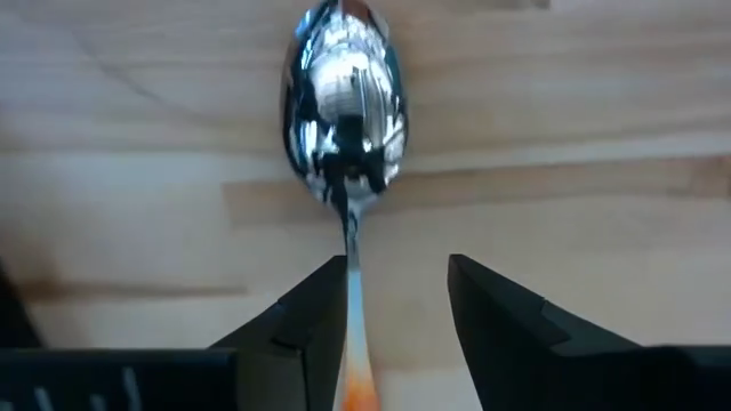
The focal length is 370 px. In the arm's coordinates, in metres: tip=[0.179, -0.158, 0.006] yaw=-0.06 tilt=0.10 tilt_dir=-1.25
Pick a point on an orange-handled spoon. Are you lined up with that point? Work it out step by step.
Orange-handled spoon: at (344, 91)
Spot straight below the gripper: (394, 237)
Offset right in the picture: about -0.015 m
Offset up in the picture: about 0.051 m
Picture right, in the arm's axes = (cos(yaw), sin(yaw)) = (cos(-0.06), sin(-0.06)) = (0.998, -0.060)
Picture up, in the arm's axes = (-sin(yaw), cos(yaw)) = (0.060, 0.998)
Move = offset right * picture right + offset up * picture up = -0.015 * (0.998, -0.060) + 0.051 * (0.060, 0.998) = (-0.012, 0.052) m
New position = tip + move = (0.179, -0.158) + (-0.012, 0.052) = (0.167, -0.106) m
Length of the move = sqrt((-0.012)^2 + 0.052^2) = 0.053 m
Lined up (within 0.02 m)? 0.053 >= 0.02, so no
